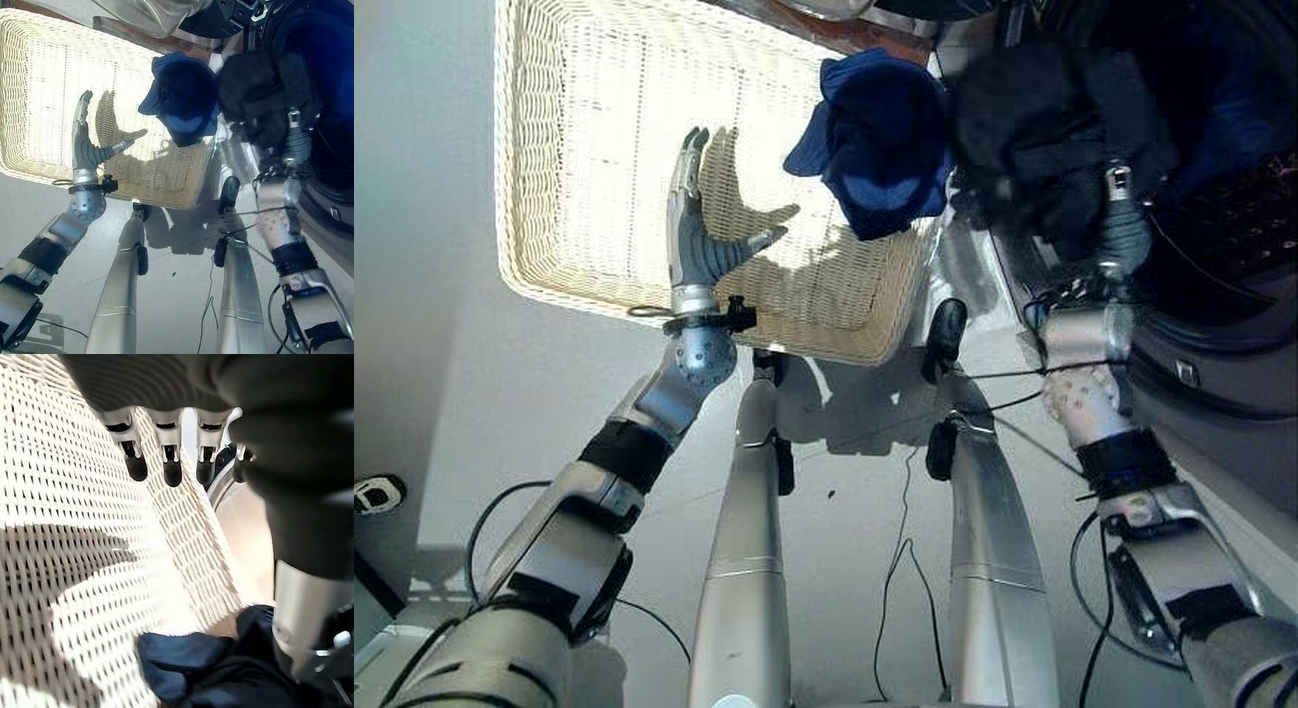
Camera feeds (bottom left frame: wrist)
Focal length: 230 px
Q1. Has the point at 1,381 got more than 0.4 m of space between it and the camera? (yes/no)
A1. no

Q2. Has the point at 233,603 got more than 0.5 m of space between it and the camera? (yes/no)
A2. no

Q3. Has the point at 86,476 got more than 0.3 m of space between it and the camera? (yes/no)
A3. no

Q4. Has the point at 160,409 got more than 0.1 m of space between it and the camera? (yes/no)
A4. no

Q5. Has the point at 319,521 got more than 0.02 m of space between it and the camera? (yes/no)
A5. yes

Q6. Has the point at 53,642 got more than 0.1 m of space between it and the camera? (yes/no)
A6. yes

